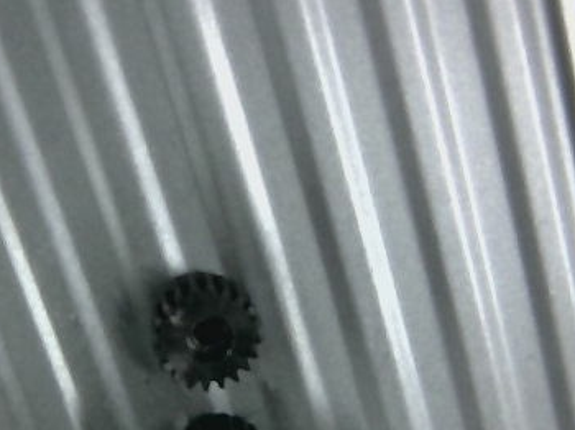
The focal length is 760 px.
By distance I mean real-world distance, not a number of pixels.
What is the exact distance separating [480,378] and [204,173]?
2.94 inches

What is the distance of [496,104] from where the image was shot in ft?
0.530

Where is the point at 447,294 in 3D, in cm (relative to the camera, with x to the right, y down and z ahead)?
(3.3, 1.7, 16.5)

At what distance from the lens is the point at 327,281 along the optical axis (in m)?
0.160

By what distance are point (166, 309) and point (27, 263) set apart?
3.0cm

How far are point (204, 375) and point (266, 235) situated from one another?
0.031 metres

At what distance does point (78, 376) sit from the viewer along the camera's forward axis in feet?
0.501

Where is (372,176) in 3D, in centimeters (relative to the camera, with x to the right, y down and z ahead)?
(1.7, -0.8, 15.9)

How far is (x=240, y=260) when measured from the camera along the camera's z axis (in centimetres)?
15.6

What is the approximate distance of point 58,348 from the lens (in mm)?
151

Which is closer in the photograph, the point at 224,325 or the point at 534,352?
the point at 224,325

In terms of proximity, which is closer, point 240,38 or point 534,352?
point 240,38

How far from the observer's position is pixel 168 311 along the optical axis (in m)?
0.144

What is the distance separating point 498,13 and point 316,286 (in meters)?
0.065

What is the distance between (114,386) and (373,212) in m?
0.065

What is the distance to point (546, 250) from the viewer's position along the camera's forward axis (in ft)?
0.552

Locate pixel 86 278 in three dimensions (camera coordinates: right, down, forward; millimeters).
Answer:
(-40, 13, 150)

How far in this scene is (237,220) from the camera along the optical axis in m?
0.155

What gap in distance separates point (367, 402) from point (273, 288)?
0.033 metres

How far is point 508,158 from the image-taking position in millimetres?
164
